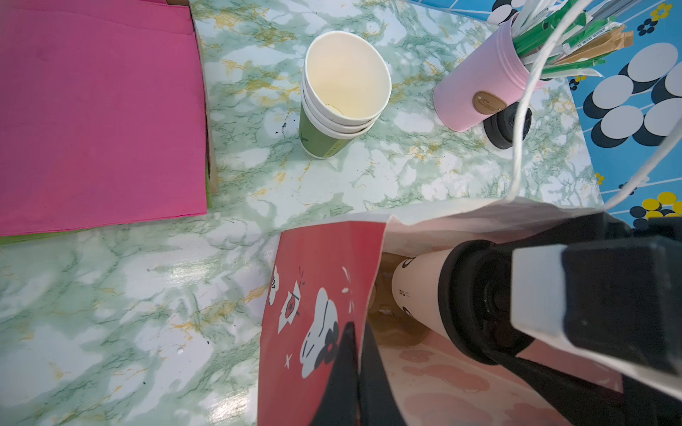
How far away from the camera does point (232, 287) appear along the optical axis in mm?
288

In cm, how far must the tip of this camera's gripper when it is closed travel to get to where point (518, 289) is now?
6.8

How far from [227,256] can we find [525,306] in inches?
11.79

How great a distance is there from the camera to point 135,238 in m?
0.264

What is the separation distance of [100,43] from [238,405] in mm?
389

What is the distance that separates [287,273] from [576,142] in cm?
80.5

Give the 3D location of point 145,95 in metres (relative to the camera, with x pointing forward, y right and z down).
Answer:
(0.248, -0.217, -0.102)

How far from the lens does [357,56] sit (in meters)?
0.251

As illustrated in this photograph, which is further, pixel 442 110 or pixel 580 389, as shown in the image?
pixel 442 110

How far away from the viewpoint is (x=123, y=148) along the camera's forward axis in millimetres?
229

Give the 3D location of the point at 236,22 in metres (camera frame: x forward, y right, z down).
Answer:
(0.351, -0.172, -0.245)

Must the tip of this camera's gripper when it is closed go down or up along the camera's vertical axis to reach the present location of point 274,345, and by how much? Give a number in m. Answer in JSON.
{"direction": "down", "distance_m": 0.060}

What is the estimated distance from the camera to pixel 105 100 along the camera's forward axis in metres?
0.233

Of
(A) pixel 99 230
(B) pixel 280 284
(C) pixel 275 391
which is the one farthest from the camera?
(A) pixel 99 230

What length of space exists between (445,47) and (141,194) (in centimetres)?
57.0

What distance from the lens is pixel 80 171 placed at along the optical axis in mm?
211

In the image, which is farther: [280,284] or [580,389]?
[280,284]

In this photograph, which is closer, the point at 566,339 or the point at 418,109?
the point at 566,339

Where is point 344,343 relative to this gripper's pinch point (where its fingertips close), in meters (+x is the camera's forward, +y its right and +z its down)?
(-0.015, -0.003, -0.005)

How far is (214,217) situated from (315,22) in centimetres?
33.6

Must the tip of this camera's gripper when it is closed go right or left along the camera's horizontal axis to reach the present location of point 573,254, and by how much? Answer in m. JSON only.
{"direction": "right", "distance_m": 0.075}

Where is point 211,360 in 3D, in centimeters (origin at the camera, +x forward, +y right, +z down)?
(26.8, -15.9, 16.9)

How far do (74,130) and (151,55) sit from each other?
103 millimetres

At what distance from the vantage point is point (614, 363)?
0.066 m

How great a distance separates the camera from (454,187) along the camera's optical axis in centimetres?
44.6

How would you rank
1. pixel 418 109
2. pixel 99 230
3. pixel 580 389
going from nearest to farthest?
pixel 580 389
pixel 99 230
pixel 418 109

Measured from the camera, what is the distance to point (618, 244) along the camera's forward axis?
0.244 feet
